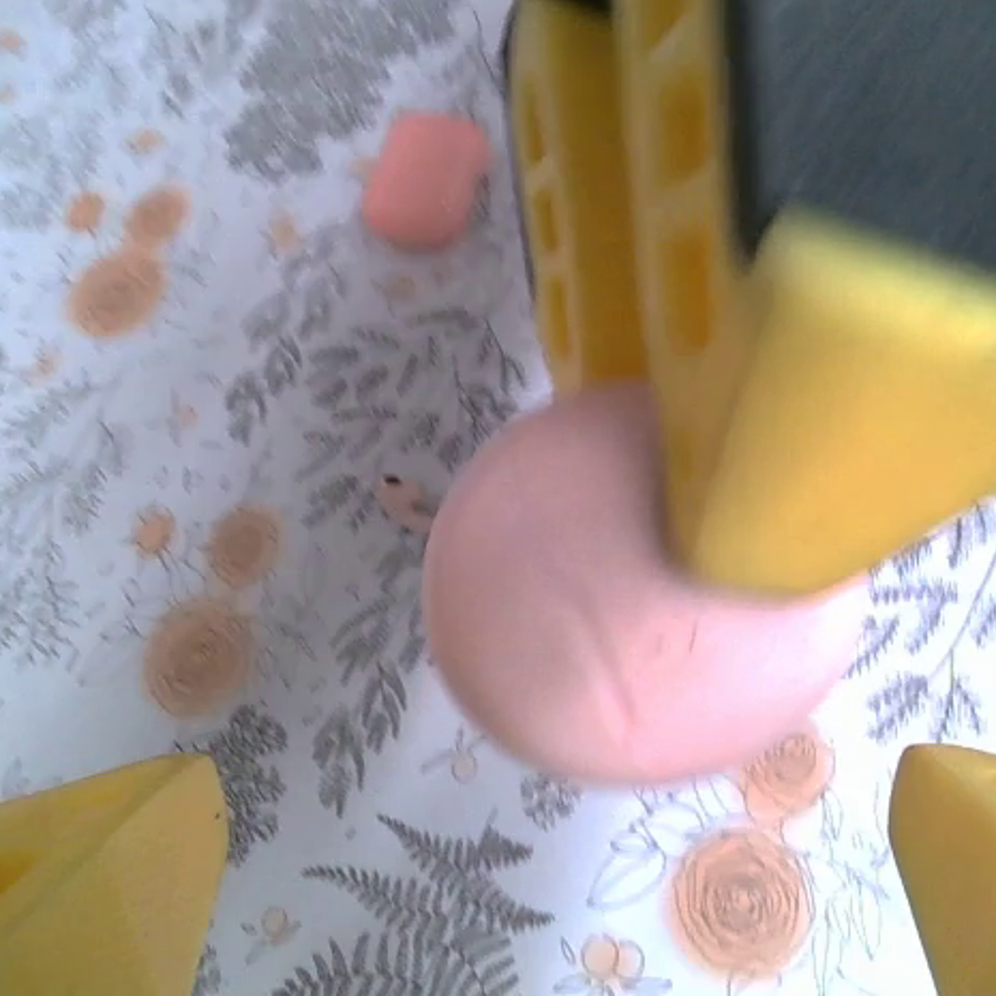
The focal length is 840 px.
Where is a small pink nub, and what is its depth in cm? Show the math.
Location: (431, 166)
Edge pixels: (401, 245), (448, 116)
Apparent size = sqrt((448 - 401)^2 + (245 - 116)^2) = 137 px
Physical size: about 5.9 cm
Distance from the camera = focal length * physical size / apparent size = 840 * 5.9 / 137 = 36.2 cm
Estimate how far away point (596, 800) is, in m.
0.253
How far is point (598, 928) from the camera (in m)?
0.240
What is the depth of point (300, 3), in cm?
41.9
